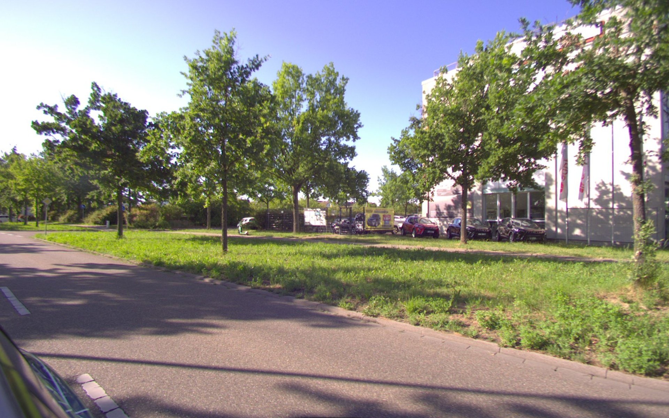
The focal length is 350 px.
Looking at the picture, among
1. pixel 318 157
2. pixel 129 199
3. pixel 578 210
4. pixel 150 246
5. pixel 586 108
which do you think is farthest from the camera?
pixel 129 199

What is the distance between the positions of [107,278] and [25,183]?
3816 centimetres

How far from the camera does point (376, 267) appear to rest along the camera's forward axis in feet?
33.6

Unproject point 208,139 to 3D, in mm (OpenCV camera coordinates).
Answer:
(-4719, -2612, 13572)

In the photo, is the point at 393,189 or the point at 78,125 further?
the point at 393,189

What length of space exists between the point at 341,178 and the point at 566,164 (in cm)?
1265

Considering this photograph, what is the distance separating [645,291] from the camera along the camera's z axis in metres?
5.49

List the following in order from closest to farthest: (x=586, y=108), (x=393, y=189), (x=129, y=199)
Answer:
(x=586, y=108), (x=129, y=199), (x=393, y=189)

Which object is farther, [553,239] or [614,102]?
[553,239]

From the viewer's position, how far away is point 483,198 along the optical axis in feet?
85.6

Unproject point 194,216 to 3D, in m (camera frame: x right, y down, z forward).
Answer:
(-19.85, 1.20, 51.07)

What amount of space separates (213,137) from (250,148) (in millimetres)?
1312

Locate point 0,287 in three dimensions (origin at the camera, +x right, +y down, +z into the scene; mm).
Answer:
(-7279, 1712, 7696)

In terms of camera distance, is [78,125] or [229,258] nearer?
[229,258]

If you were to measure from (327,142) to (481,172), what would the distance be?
41.6ft

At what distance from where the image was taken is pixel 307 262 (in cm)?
1167

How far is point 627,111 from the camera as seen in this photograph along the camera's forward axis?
18.4 ft

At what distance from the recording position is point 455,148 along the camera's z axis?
15.7 meters

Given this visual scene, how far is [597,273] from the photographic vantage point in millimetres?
8535

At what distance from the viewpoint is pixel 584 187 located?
20.8m

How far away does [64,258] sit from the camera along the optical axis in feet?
45.7

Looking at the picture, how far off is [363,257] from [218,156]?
729 centimetres

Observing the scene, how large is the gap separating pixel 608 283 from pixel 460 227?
11.4 meters
